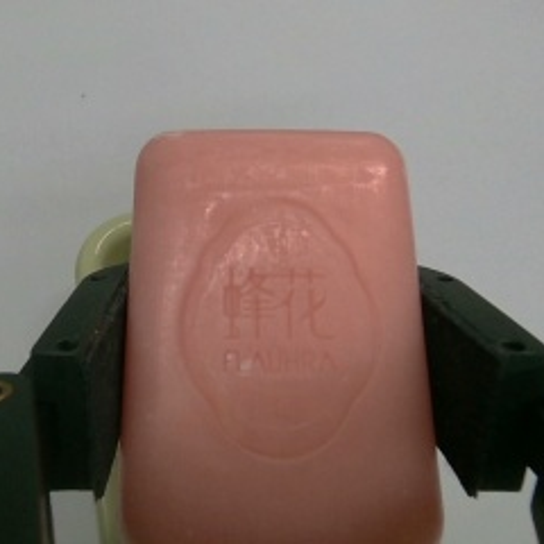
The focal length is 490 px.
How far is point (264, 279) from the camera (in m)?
0.081
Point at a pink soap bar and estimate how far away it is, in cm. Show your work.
Pixel: (277, 425)
Opposite edges: (128, 337), (420, 337)
Span in pixels = 420 - 128 = 292 px
Physical span ~ 4.9 cm
Distance = focal length * physical span / span in pixels = 490 * 4.9 / 292 = 8.2 cm
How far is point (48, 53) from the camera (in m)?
0.237
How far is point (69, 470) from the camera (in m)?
0.072
